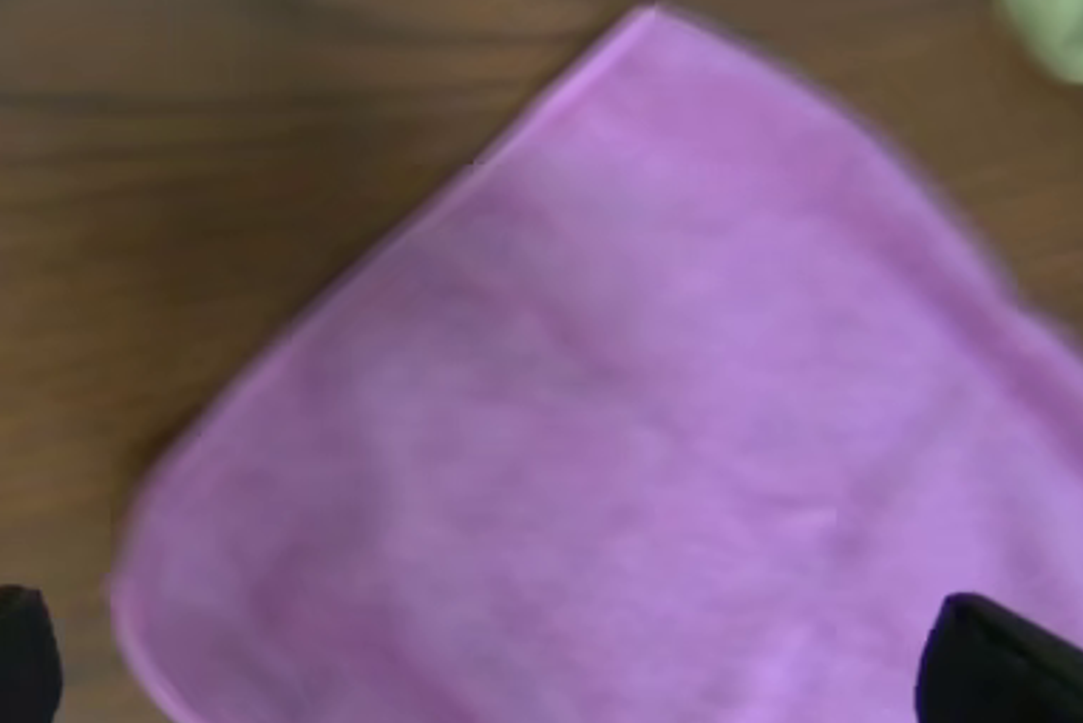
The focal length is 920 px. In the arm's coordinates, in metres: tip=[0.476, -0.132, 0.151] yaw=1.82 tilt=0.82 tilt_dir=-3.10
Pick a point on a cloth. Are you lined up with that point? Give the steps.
Cloth: at (576, 511)
Going straight down, the gripper lands at: (343, 639)
Error right in the image ≈ 0.064 m
Error up in the image ≈ 0.035 m
Image right, in the arm's axes = (cos(yaw), sin(yaw)) = (cos(1.82), sin(1.82)) = (-0.247, 0.969)
Image up, in the arm's axes = (-sin(yaw), cos(yaw)) = (-0.969, -0.247)
Move = error right × image right + error up × image up = 0.064 × (-0.247, 0.969) + 0.035 × (-0.969, -0.247) = (-0.050, 0.053) m
Goal = tip + move = (0.476, -0.132) + (-0.050, 0.053) = (0.426, -0.079) m
Length of the move = √((-0.050)² + 0.053²) = 0.073 m
Lined up (within 0.02 m)? 0.073 ≥ 0.02, so no
